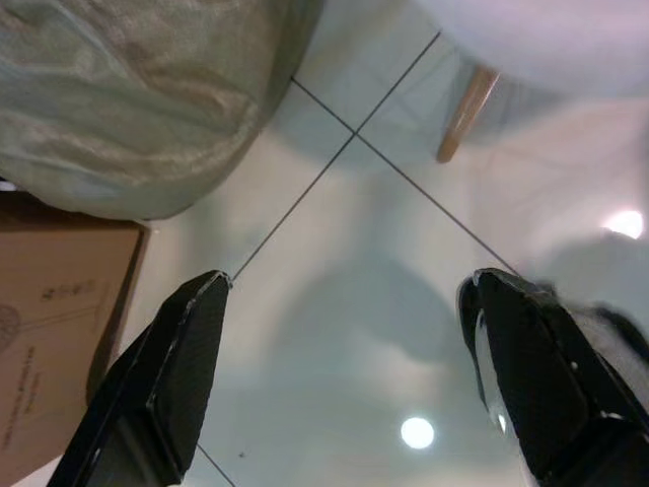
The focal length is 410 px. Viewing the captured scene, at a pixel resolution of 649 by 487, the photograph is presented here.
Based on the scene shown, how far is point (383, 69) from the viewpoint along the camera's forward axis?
591 mm

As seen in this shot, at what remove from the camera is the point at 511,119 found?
0.552 meters

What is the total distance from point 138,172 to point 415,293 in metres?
0.389

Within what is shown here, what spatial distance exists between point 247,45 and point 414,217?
311 millimetres

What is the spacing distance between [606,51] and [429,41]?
0.402m

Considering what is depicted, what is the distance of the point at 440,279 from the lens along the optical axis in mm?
586

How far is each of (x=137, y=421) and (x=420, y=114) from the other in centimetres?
57.8

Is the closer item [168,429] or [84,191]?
[168,429]

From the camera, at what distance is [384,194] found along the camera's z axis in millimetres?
600

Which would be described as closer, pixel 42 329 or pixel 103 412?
pixel 103 412

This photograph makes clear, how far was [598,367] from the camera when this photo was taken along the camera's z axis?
0.072 meters

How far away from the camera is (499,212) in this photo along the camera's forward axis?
22.24 inches

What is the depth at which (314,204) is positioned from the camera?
62.4 cm

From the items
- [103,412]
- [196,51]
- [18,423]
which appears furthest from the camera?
[18,423]

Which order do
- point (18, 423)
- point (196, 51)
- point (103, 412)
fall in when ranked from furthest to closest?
point (18, 423)
point (196, 51)
point (103, 412)

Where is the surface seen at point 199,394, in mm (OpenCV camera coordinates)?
(-27, 32, 88)

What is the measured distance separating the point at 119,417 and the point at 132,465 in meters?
0.010

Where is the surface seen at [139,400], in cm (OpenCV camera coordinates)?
(-3.0, 2.6, 6.7)

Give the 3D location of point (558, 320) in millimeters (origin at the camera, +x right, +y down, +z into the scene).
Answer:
(45, 15, 81)

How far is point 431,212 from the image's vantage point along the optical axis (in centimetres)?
58.7

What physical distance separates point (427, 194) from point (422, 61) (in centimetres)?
18.6

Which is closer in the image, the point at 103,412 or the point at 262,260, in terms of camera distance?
the point at 103,412

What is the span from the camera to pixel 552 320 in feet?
0.265
